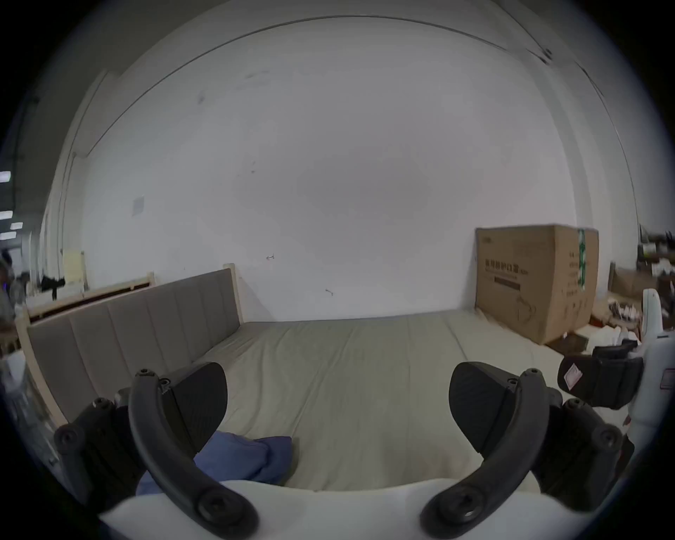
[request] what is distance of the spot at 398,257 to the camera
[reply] approximately 109 cm
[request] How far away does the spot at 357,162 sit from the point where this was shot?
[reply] approximately 103 cm
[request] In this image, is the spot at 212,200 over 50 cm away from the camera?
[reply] yes
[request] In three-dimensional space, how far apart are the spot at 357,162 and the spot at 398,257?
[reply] approximately 59 cm
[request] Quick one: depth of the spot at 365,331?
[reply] approximately 93 cm
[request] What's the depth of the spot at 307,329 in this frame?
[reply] approximately 102 cm
